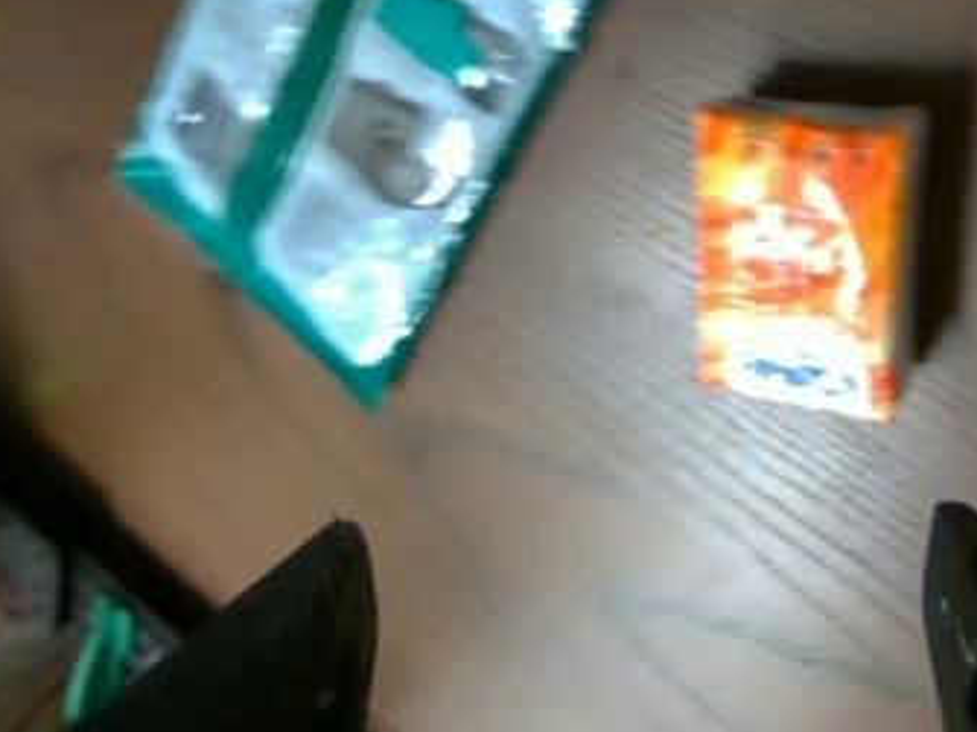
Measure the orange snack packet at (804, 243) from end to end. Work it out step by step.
Actual span: about 7.4 cm
Edge pixels: (797, 403), (811, 106)
Span in pixels = sqrt((811 - 797)^2 + (403 - 106)^2) = 297 px
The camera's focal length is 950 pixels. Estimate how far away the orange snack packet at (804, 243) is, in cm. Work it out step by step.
Depth = focal length * actual span / span in pixels = 950 * 7.4 / 297 = 23.7 cm
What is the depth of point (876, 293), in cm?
22.0
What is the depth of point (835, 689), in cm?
29.1
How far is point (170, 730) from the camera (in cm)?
5.8
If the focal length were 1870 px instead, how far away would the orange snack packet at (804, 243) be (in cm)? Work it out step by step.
Depth = focal length * actual span / span in pixels = 1870 * 7.4 / 297 = 46.6 cm
